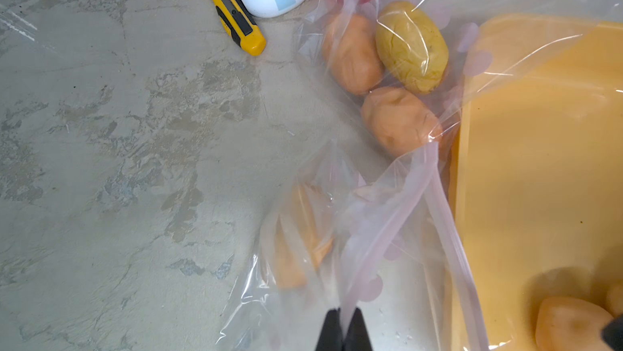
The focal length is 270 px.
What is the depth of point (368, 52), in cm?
28.4
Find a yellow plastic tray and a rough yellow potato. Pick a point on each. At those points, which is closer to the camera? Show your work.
Yellow plastic tray: at (595, 172), depth ≈ 30.5 cm
Rough yellow potato: at (413, 52), depth ≈ 25.0 cm
Depths: 25.0 < 30.5
Closer to the camera: rough yellow potato
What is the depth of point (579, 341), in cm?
22.5
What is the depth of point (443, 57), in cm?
25.6
